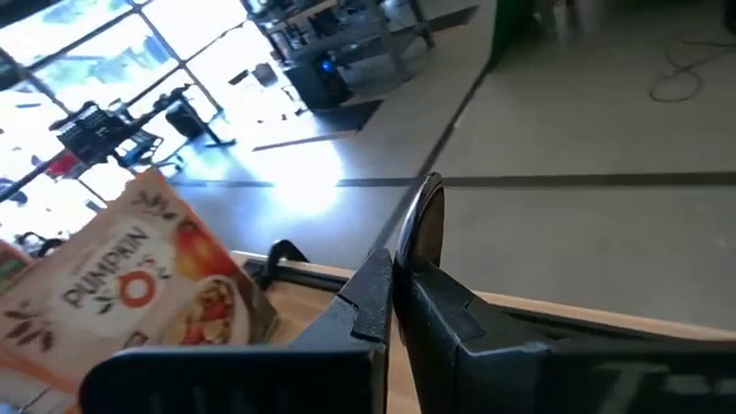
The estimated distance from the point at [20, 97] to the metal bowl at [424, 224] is 16 feet.
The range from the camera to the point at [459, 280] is 5 feet.
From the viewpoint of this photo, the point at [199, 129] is 15 feet away.
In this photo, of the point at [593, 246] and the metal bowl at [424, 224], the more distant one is the point at [593, 246].
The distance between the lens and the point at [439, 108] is 9 feet.
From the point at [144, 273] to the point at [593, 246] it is 5 feet.
